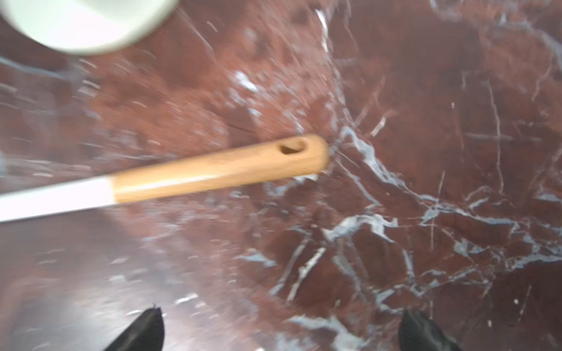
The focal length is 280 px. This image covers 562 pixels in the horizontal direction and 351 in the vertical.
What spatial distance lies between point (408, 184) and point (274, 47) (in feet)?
0.390

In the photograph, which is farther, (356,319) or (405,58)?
(405,58)

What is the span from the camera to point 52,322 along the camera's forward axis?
0.163 metres

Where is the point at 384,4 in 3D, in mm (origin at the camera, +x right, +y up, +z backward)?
(72, 111, -191)

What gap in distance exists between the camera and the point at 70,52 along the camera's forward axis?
19.1 centimetres

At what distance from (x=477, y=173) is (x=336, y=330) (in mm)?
119

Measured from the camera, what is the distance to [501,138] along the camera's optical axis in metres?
0.172

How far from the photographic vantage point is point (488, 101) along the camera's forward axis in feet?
0.579

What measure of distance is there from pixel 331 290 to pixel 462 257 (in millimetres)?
76

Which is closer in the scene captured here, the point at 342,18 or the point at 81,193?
the point at 81,193

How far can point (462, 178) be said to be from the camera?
0.169 meters

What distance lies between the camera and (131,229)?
0.170 m

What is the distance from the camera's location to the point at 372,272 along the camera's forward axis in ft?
0.530

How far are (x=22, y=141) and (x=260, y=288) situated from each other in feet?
0.581

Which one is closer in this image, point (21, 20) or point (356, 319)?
point (356, 319)

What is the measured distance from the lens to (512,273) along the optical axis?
159 mm

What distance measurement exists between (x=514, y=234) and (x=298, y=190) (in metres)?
0.125

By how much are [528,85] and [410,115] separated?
7.8 centimetres

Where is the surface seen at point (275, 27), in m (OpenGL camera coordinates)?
(-0.004, 0.096, -0.190)

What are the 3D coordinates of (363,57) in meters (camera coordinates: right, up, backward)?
(0.055, 0.073, -0.184)

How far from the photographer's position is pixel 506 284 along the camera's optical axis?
158 mm
